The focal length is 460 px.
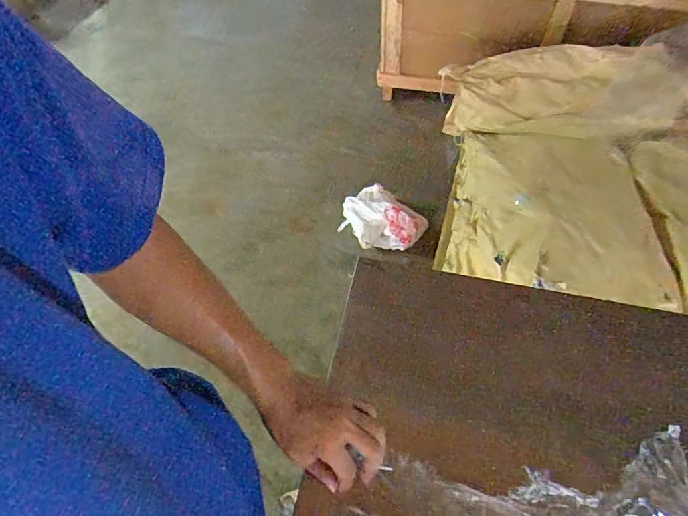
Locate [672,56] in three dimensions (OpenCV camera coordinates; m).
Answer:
(0.828, -0.509, 1.170)

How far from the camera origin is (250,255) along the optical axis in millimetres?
1697

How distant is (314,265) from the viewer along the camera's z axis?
1.56 meters

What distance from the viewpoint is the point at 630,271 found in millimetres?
1018

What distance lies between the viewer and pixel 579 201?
1.18 m

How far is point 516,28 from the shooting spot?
5.387 ft

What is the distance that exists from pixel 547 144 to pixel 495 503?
3.555ft

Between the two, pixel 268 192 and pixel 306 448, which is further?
pixel 268 192

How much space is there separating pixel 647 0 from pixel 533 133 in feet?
1.67

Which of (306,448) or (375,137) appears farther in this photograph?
(375,137)

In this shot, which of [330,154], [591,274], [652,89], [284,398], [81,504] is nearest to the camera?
[81,504]

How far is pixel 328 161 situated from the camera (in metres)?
2.05

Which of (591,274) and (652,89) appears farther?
(652,89)

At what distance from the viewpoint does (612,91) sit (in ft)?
4.00

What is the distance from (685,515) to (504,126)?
1.08m

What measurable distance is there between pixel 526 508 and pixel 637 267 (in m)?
0.73

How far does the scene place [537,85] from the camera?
1283 millimetres

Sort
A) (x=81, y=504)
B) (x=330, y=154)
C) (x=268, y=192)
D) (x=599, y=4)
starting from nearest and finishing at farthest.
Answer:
(x=81, y=504) → (x=599, y=4) → (x=268, y=192) → (x=330, y=154)

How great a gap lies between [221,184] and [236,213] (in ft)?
0.44

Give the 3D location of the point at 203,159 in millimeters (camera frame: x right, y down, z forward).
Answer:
(-550, -386, 1813)

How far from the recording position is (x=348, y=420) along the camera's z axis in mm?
478

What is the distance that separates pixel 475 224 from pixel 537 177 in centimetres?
24.7

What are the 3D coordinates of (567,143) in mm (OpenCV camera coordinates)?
(615, -316, 1279)
